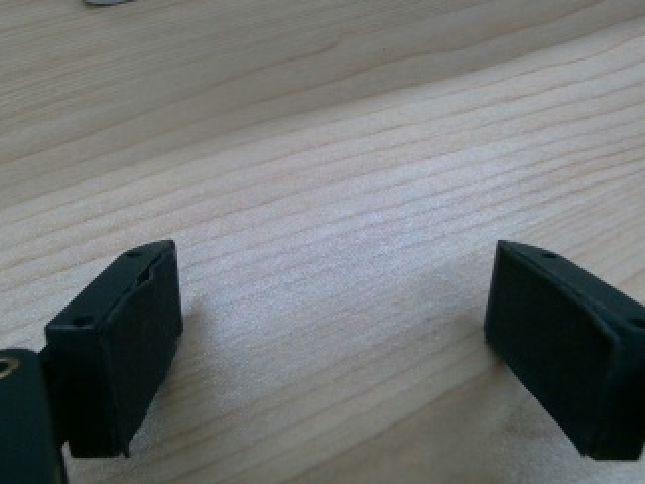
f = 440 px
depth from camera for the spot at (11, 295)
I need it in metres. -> Approx. 0.103 metres
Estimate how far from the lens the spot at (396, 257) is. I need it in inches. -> Approx. 4.5 inches
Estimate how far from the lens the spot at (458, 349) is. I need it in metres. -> Approx. 0.104 metres
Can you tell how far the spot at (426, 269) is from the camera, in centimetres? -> Approx. 11.4 centimetres
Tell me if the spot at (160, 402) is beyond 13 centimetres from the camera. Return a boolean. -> False
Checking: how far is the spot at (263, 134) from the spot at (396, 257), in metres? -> Approx. 0.055 metres
